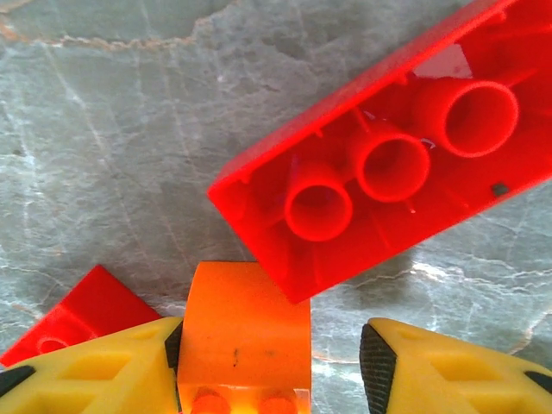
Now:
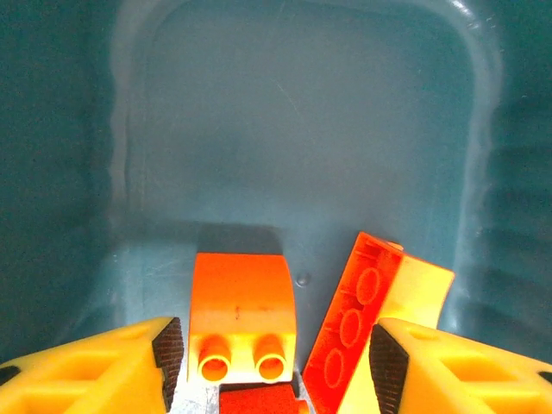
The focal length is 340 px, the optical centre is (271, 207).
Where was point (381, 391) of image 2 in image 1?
on the gripper
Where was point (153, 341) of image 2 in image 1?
on the gripper
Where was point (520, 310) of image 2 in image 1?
out of view
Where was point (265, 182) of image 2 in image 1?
out of view
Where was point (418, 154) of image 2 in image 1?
out of view
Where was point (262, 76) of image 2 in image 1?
out of view
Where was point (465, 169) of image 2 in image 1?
out of view
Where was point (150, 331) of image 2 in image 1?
on the gripper
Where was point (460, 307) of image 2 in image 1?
out of view
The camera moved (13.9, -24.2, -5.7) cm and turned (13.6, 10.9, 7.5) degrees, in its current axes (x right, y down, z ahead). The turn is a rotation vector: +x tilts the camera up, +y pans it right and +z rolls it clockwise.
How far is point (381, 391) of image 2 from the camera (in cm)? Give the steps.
Match in image 1: it moves with the camera, so can't triangulate
Depth ≈ 8.6 cm
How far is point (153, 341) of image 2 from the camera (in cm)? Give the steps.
Match in image 1: it moves with the camera, so can't triangulate
Depth ≈ 7.4 cm
